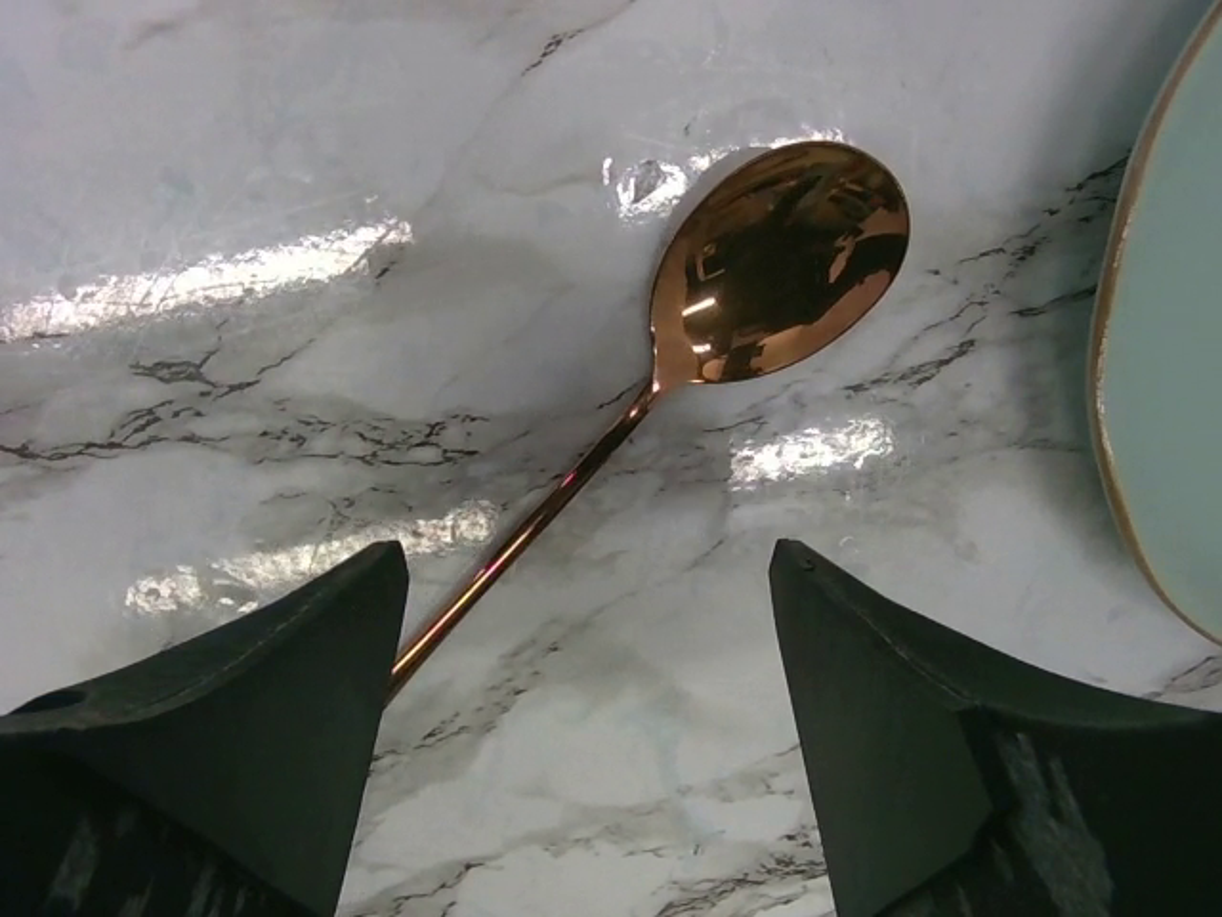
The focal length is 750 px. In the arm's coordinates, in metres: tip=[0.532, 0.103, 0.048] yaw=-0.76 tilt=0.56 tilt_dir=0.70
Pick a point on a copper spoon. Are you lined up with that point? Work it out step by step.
Copper spoon: at (795, 243)
Going straight down, the gripper lands at: (582, 513)
Gap right in the image ~ 0.039 m
Gap up in the image ~ 0.061 m
Image right, in the arm's axes = (cos(yaw), sin(yaw)) = (cos(-0.76), sin(-0.76)) = (0.725, -0.689)
Image up, in the arm's axes = (-sin(yaw), cos(yaw)) = (0.689, 0.725)
Move = gap right * image right + gap up * image up = 0.039 * (0.725, -0.689) + 0.061 * (0.689, 0.725) = (0.070, 0.017) m
Target = tip + move = (0.532, 0.103) + (0.070, 0.017) = (0.602, 0.120) m
Length of the move = sqrt(0.070**2 + 0.017**2) = 0.072 m
Lined up (within 0.02 m)? 0.072 >= 0.02, so no
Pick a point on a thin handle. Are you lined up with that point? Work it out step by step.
Thin handle: at (426, 640)
Going straight down, the gripper lands at: (582, 513)
Gap right in the image ~ -0.038 m
Gap up in the image ~ -0.032 m
Image right, in the arm's axes = (cos(yaw), sin(yaw)) = (cos(-0.76), sin(-0.76)) = (0.725, -0.689)
Image up, in the arm's axes = (-sin(yaw), cos(yaw)) = (0.689, 0.725)
Move = gap right * image right + gap up * image up = -0.038 * (0.725, -0.689) + (-0.032) * (0.689, 0.725) = (-0.050, 0.003) m
Target = tip + move = (0.532, 0.103) + (-0.050, 0.003) = (0.482, 0.106) m
Length of the move = sqrt((-0.050)**2 + 0.003**2) = 0.050 m
Lined up (within 0.02 m)? 0.050 >= 0.02, so no
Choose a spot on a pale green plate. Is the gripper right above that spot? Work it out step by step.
Pale green plate: at (1156, 342)
Going straight down, the gripper lands at: (582, 513)
Gap right in the image ~ 0.120 m
Gap up in the image ~ 0.039 m
Image right, in the arm's axes = (cos(yaw), sin(yaw)) = (cos(-0.76), sin(-0.76)) = (0.725, -0.689)
Image up, in the arm's axes = (-sin(yaw), cos(yaw)) = (0.689, 0.725)
Move = gap right * image right + gap up * image up = 0.120 * (0.725, -0.689) + 0.039 * (0.689, 0.725) = (0.114, -0.054) m
Target = tip + move = (0.532, 0.103) + (0.114, -0.054) = (0.646, 0.049) m
Length of the move = sqrt(0.114**2 + (-0.054)**2) = 0.126 m
Lined up (within 0.02 m)? 0.126 >= 0.02, so no
